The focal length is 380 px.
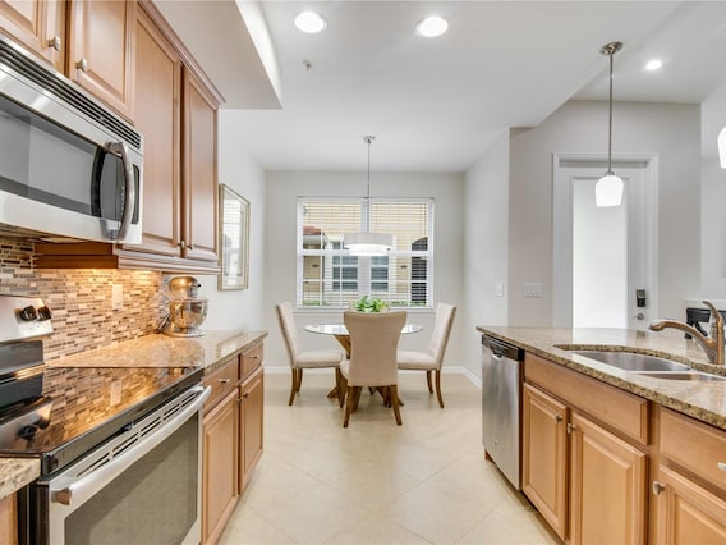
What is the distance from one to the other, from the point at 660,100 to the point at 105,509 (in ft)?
15.3

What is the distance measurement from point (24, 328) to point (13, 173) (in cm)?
56

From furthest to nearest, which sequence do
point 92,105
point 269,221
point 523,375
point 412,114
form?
point 269,221
point 412,114
point 523,375
point 92,105

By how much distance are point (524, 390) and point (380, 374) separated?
1.35 meters

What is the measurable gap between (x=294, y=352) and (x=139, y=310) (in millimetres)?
1824

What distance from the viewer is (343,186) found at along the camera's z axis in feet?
16.5

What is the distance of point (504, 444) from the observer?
223 centimetres

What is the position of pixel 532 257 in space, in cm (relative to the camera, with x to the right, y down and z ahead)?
(157, -14, 355)

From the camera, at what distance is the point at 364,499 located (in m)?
2.12

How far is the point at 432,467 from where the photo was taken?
2.48 m

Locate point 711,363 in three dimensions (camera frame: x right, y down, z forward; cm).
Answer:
(136, 36, 151)

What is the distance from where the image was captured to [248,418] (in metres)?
2.06

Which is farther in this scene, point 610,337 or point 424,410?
point 424,410

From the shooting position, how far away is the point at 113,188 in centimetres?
127

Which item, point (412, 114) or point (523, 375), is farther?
point (412, 114)

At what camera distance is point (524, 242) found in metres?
3.55

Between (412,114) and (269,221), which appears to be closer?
(412,114)

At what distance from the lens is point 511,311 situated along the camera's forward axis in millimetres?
3556

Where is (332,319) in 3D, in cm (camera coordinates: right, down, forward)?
(-39, 61, 501)

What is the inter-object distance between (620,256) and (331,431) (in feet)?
9.99

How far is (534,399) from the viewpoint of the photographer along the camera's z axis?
1917 millimetres

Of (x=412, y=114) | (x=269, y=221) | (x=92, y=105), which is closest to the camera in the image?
(x=92, y=105)

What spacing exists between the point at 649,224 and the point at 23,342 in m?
4.40
